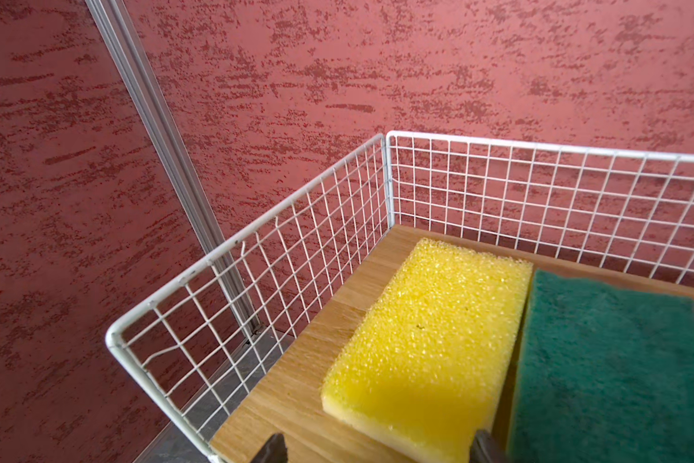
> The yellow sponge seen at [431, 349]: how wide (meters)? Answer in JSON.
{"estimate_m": 0.066}
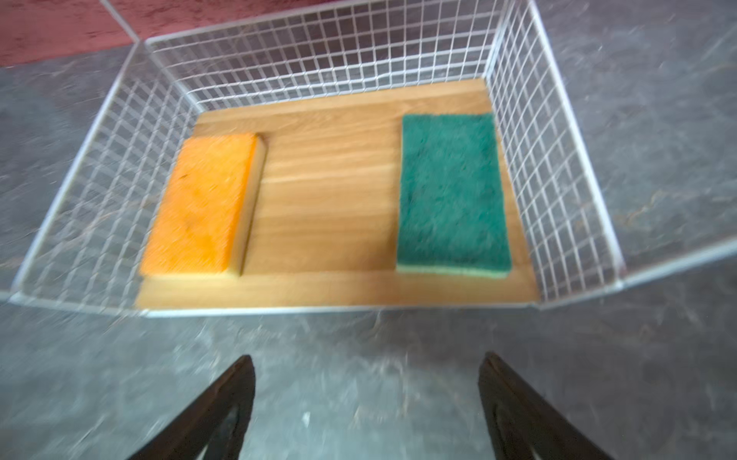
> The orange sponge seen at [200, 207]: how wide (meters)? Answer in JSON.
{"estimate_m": 0.074}
